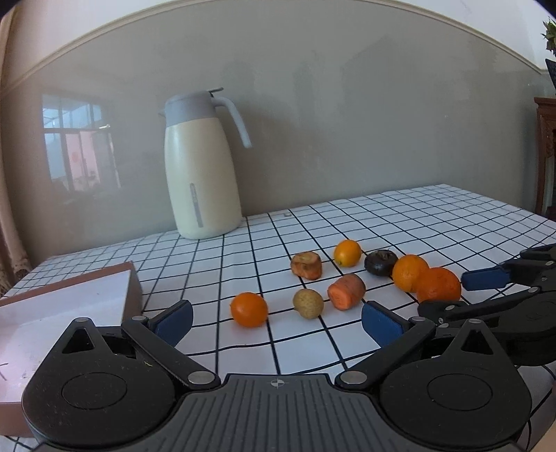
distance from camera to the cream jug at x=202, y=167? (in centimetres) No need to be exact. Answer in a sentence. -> In camera coordinates, the cream jug at x=202, y=167 has a depth of 43 centimeters.
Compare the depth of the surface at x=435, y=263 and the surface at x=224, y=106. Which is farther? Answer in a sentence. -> Comparing the surface at x=224, y=106 and the surface at x=435, y=263, the more distant object is the surface at x=224, y=106.
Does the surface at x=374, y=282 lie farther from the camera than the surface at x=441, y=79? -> No.
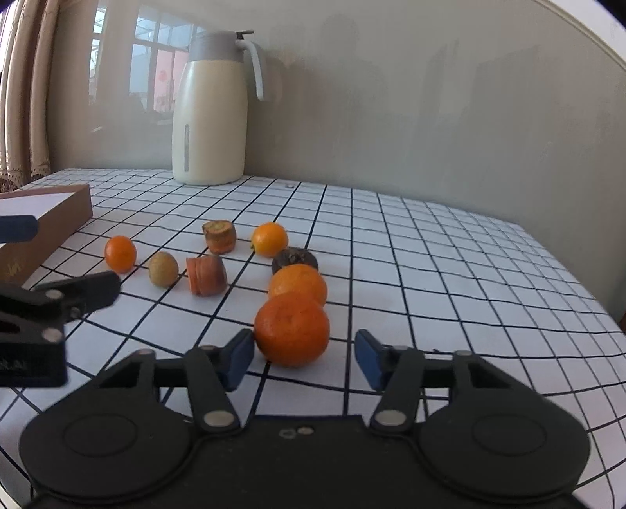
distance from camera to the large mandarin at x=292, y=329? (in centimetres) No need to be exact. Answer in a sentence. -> In camera coordinates, the large mandarin at x=292, y=329 has a depth of 15 centimeters.
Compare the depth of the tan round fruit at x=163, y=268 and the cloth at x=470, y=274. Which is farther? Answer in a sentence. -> Comparing the cloth at x=470, y=274 and the tan round fruit at x=163, y=268, the more distant object is the cloth.
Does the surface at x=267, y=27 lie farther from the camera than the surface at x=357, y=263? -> Yes.
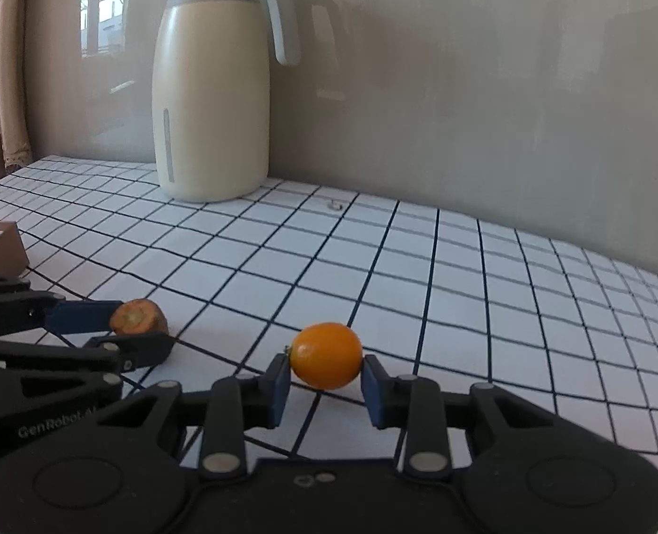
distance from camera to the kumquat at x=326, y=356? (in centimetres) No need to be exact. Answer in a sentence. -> In camera coordinates, the kumquat at x=326, y=356 has a depth of 14 centimeters.
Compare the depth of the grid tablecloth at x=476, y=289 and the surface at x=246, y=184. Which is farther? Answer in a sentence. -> Comparing the surface at x=246, y=184 and the grid tablecloth at x=476, y=289, the more distant object is the surface at x=246, y=184.
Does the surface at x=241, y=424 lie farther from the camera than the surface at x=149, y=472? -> Yes.
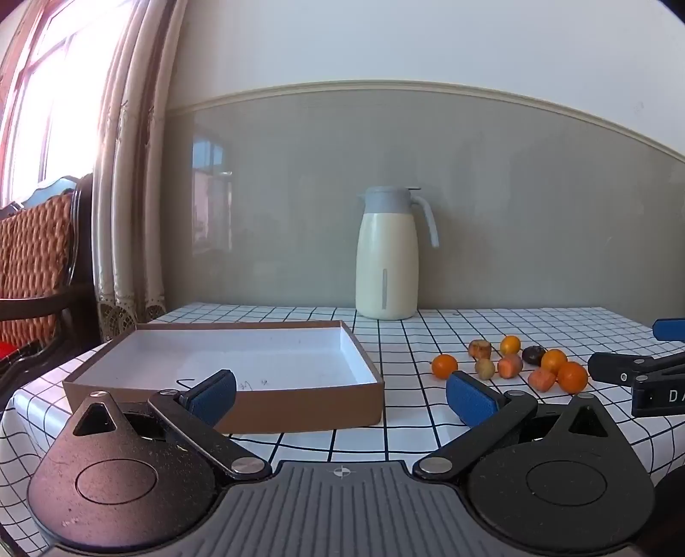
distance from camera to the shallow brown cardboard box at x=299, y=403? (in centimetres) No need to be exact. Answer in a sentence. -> In camera coordinates, the shallow brown cardboard box at x=299, y=403 has a depth of 27 centimeters.
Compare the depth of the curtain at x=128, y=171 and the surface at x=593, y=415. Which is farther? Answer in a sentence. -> Comparing the surface at x=593, y=415 and the curtain at x=128, y=171, the more distant object is the curtain at x=128, y=171.
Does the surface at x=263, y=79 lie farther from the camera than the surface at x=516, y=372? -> Yes.
